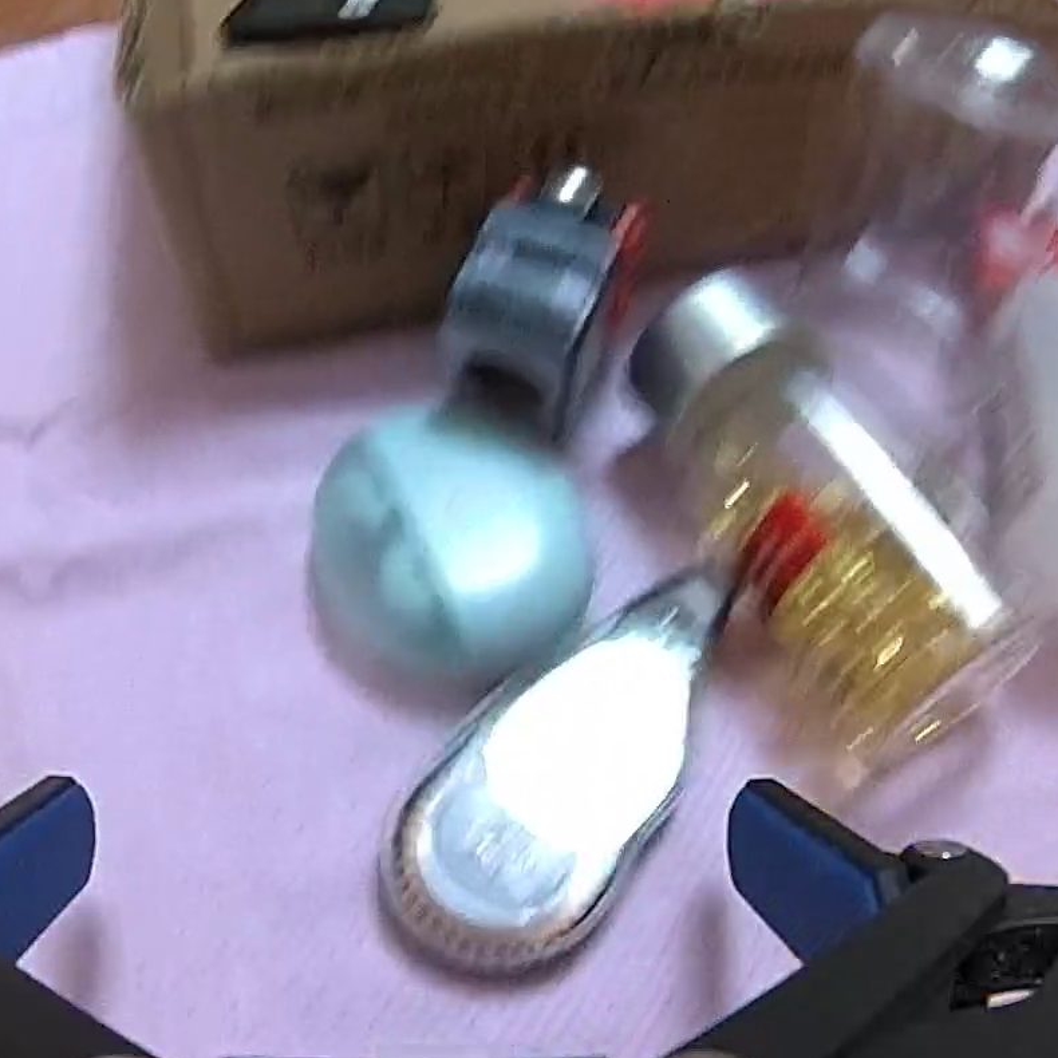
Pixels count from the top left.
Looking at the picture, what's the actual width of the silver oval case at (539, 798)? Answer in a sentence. That'd be about 0.037 meters.
